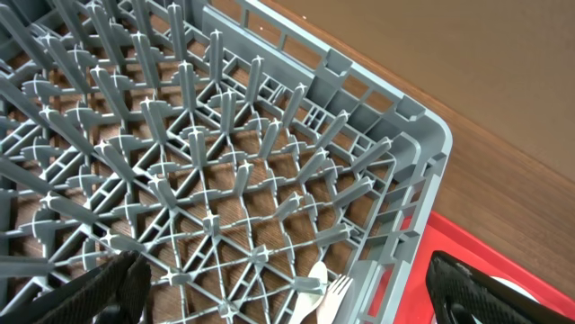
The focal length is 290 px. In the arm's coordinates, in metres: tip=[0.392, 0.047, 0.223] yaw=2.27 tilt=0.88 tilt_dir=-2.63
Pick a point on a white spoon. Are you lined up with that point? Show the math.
White spoon: at (307, 303)
Where the gripper would land if lowered vertically: (235, 281)
Error right in the picture ≈ 0.074 m
Error up in the picture ≈ -0.019 m
Picture right, in the arm's axes = (cos(yaw), sin(yaw)) = (cos(2.27), sin(2.27)) = (-0.644, 0.765)
Picture up, in the arm's axes = (-sin(yaw), cos(yaw)) = (-0.765, -0.644)
Move = error right × picture right + error up × picture up = 0.074 × (-0.644, 0.765) + (-0.019) × (-0.765, -0.644) = (-0.033, 0.069) m
New position = tip + move = (0.392, 0.047) + (-0.033, 0.069) = (0.359, 0.116) m
Length of the move = √((-0.033)² + 0.069²) = 0.076 m
Lined up (within 0.02 m)? 0.076 ≥ 0.02, so no
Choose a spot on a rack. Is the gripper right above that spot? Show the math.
Rack: at (422, 135)
Where the gripper would land if lowered vertically: (235, 281)
Error right in the picture ≈ 0.199 m
Error up in the picture ≈ 0.161 m
Picture right, in the arm's axes = (cos(yaw), sin(yaw)) = (cos(2.27), sin(2.27)) = (-0.644, 0.765)
Picture up, in the arm's axes = (-sin(yaw), cos(yaw)) = (-0.765, -0.644)
Move = error right × picture right + error up × picture up = 0.199 × (-0.644, 0.765) + 0.161 × (-0.765, -0.644) = (-0.251, 0.049) m
New position = tip + move = (0.392, 0.047) + (-0.251, 0.049) = (0.141, 0.096) m
Length of the move = √((-0.251)² + 0.049²) = 0.256 m
Lined up (within 0.02 m)? 0.256 ≥ 0.02, so no
